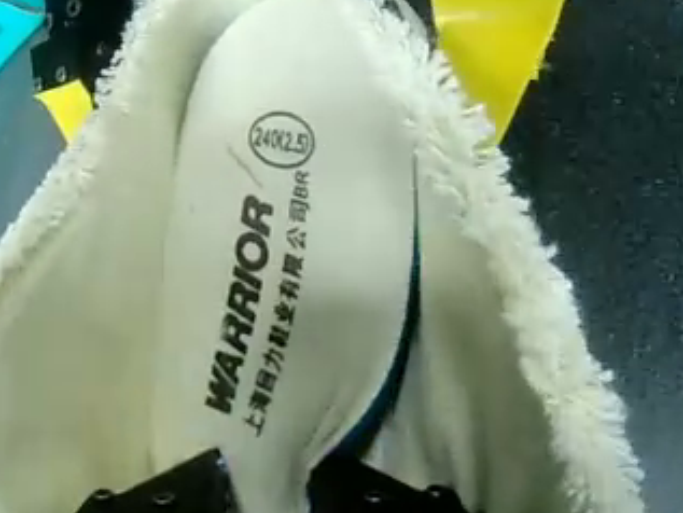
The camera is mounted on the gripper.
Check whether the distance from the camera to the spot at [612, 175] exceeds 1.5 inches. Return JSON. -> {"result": true}
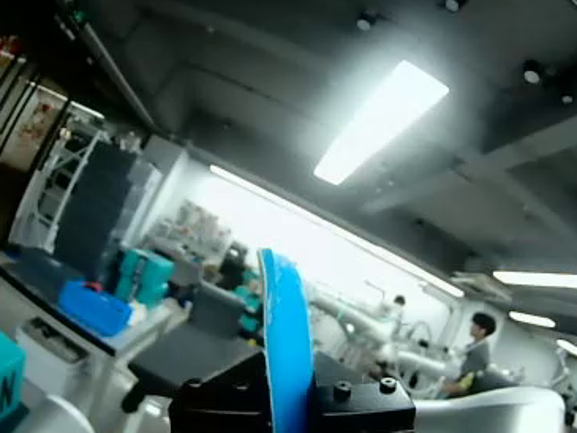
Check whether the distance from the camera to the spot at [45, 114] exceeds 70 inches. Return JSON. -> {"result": true}
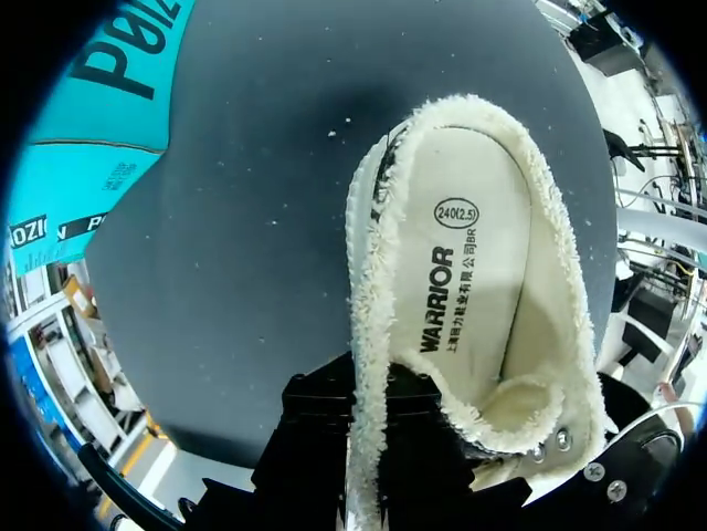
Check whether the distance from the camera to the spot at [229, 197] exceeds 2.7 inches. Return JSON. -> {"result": true}
